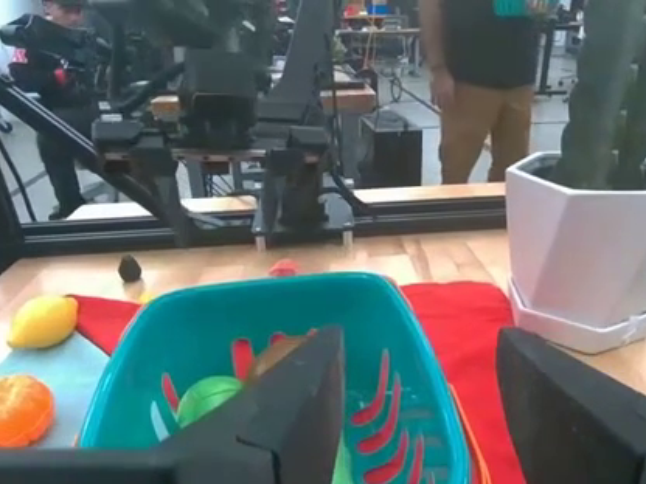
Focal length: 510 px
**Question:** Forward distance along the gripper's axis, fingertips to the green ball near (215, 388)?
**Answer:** 17.8 cm

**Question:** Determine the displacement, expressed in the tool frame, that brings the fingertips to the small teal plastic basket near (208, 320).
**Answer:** 12.3 cm left, then 9.6 cm down, then 22.1 cm forward

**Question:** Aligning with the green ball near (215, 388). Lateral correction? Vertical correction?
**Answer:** 11.0 cm left, then 12.3 cm down

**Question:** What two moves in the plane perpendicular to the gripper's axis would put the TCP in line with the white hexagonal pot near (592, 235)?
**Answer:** 15.4 cm right, then 4.8 cm down

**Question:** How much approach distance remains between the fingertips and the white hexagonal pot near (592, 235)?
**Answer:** 26.8 cm

